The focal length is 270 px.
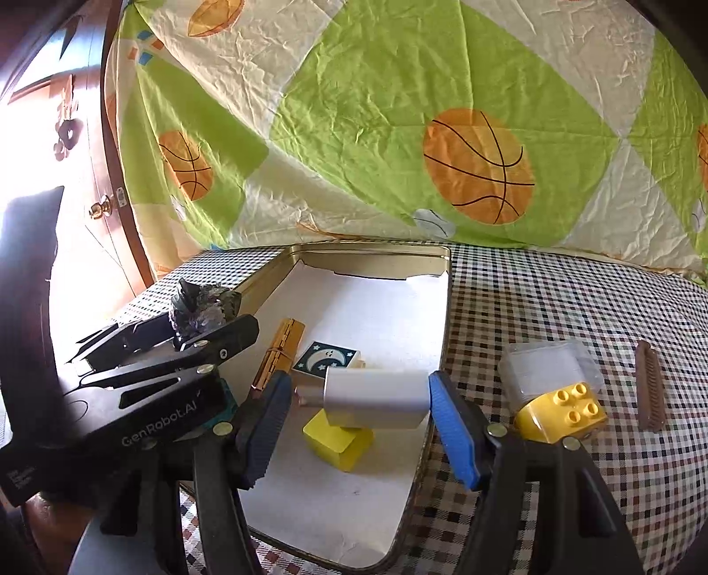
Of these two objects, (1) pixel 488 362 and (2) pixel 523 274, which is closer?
(1) pixel 488 362

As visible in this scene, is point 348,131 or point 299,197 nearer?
point 348,131

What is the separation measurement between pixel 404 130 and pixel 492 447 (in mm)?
357

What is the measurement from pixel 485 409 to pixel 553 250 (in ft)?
1.032

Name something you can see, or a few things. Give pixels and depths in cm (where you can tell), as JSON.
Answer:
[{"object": "brown comb", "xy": [647, 388]}, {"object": "yellow toy brick", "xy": [562, 415], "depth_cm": 10.8}, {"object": "clear box", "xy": [549, 368]}, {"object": "white charger plug", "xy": [376, 396], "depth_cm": 10.3}, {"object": "yellow block", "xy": [339, 441], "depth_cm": 12.8}]

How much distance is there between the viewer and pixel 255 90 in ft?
0.989

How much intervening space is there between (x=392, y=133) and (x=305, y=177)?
0.158m

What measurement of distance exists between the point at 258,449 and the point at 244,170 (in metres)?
0.464

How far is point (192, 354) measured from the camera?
0.104m

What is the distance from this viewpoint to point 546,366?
15.9cm

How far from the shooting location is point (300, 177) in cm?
39.6

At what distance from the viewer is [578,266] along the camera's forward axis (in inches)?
12.17

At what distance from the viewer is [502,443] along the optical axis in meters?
0.063

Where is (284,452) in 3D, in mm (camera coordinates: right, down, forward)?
(-46, 94, 149)

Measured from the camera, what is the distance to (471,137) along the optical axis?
0.278m

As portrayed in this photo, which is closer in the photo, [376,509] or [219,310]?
[376,509]

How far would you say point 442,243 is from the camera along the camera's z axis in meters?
0.408

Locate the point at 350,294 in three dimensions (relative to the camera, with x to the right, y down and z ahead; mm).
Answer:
(-7, -11, 301)
